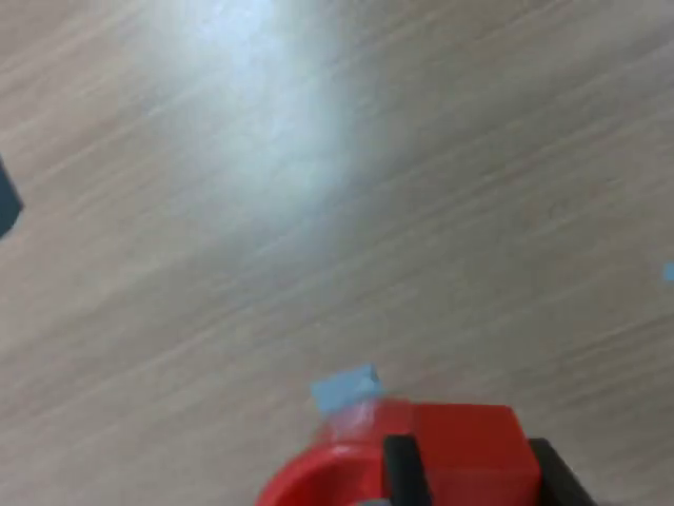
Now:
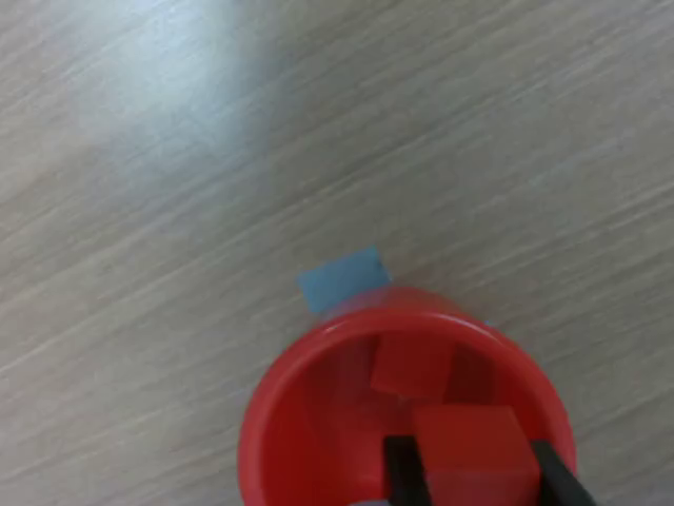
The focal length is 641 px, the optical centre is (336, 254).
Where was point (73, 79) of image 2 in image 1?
[145, 221]
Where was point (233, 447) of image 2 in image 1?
out of view
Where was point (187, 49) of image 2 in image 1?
[233, 201]
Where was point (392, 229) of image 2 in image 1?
[390, 352]
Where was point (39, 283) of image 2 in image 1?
[110, 375]
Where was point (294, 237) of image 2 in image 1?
[310, 353]
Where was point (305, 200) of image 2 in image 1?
[320, 324]
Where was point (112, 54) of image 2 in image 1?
[175, 203]
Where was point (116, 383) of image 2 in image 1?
[164, 459]
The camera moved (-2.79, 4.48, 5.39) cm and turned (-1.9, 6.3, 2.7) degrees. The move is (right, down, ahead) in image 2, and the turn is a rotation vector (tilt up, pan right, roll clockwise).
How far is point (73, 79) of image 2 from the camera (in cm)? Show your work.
In image 1: (145, 221)
Lens distortion: small
With the camera's turn undone = (145, 221) rotated by (1.9, -6.3, -2.7) degrees = (63, 209)
Disparity in y = 209 - 79 = 130 px
Pixels from centre = 209 - 254 = -45 px
Depth = (focal length × move down - pixels from centre × move ahead) / disparity = (641 × 4.48 - (-45) × 5.39) / 130 = (2871.68 - (-242.55)) / 130 = 3114.23 / 130 = 24.0 cm
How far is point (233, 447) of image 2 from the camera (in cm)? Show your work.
In image 1: out of view, so can't triangulate
Depth by eye ≈ 26.5 cm
